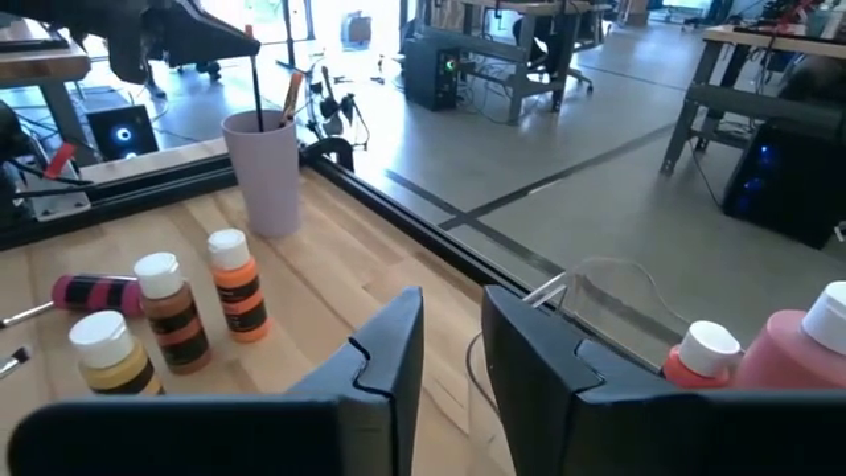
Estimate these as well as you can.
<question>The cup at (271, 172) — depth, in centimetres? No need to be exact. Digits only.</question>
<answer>46</answer>
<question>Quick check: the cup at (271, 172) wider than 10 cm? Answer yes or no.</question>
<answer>No.</answer>
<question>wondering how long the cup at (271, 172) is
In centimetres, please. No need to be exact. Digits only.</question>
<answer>15</answer>
